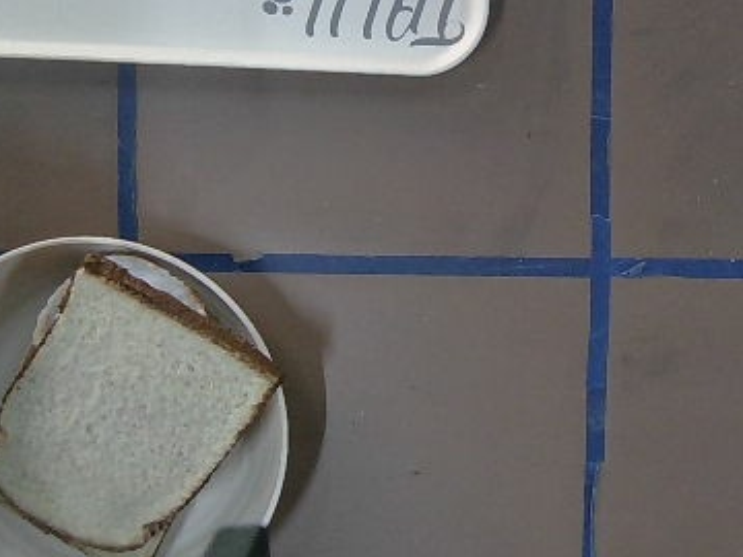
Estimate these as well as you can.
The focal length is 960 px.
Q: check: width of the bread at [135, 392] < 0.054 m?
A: No.
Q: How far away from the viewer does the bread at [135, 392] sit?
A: Approximately 0.460 m.
